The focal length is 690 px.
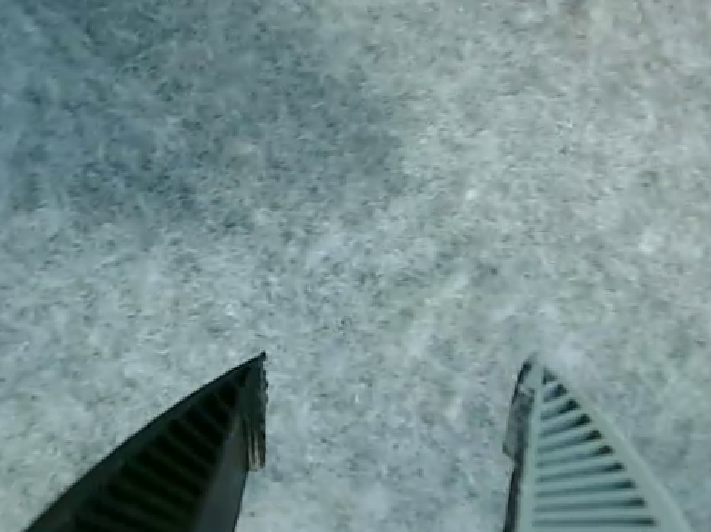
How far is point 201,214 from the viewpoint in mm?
215

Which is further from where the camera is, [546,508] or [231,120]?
[231,120]

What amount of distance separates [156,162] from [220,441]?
131mm

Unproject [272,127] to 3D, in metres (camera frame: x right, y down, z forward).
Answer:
(-0.028, -0.046, 0.230)

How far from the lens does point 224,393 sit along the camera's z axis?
12.1cm

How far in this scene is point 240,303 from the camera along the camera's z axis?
208 millimetres

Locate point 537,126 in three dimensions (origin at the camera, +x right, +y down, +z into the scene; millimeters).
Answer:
(63, -49, 250)

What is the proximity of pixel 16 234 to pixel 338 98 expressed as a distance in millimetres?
113

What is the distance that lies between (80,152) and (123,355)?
66 millimetres

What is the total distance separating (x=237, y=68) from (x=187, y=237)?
63 millimetres

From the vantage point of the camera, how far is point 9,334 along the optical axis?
0.198 meters

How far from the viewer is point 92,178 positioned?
0.694 ft

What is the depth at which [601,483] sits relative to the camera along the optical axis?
0.316 ft

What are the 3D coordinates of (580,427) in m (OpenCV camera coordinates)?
(0.035, 0.025, 0.109)

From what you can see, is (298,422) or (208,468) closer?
(208,468)

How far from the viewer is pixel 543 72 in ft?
0.830

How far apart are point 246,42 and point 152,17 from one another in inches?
1.27

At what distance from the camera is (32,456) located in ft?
0.618

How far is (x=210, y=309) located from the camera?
206mm

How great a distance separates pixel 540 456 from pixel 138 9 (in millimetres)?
198

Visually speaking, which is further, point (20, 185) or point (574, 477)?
point (20, 185)
